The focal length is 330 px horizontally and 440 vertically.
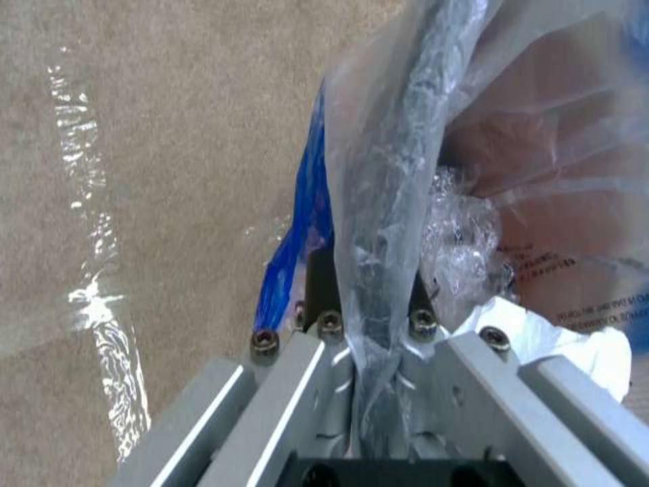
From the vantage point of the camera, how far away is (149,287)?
38.6 cm

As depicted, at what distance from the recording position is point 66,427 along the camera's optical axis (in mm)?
350

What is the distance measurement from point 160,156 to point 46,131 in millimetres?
125

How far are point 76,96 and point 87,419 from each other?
28.2cm

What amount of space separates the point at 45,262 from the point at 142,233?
0.333 ft

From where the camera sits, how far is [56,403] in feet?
1.15

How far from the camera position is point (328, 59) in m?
0.48

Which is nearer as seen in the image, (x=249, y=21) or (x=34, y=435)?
(x=34, y=435)

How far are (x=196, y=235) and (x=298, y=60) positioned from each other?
23.2cm

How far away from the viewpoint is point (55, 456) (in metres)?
0.34

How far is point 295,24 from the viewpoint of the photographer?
476 millimetres

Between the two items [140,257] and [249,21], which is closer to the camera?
[140,257]

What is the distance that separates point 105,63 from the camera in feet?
1.33

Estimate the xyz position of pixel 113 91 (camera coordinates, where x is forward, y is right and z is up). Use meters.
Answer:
(0.404, -0.260, 0.140)

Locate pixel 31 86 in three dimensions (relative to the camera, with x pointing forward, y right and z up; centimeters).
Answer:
(38.5, -34.4, 13.8)

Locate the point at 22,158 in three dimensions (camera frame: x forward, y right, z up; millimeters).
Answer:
(373, -343, 72)

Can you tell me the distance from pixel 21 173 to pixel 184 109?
0.19 meters

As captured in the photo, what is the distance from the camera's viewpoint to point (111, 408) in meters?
0.36

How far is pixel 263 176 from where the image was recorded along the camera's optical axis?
1.423ft

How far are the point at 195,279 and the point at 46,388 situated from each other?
0.17m

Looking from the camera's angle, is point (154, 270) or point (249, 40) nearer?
point (154, 270)
